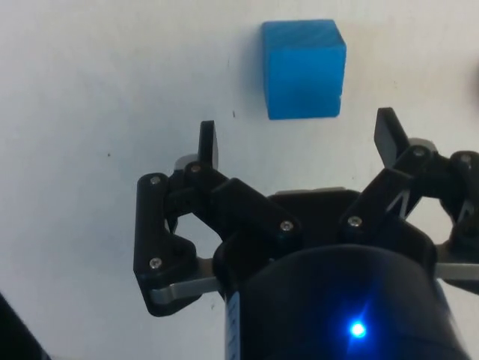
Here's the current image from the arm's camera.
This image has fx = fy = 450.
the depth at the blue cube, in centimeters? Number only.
28.3

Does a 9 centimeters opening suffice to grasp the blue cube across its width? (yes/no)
yes

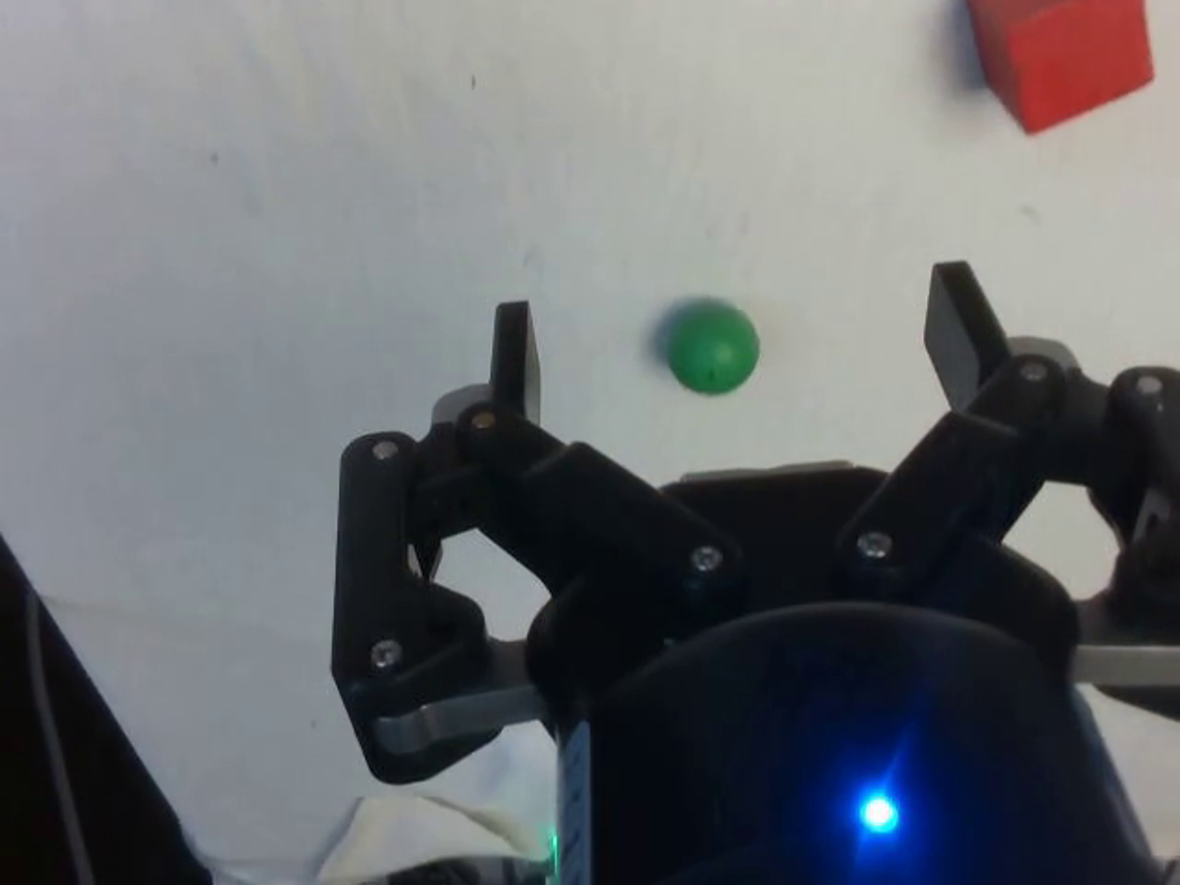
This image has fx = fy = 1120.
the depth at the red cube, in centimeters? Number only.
41.5

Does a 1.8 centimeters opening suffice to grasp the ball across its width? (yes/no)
no

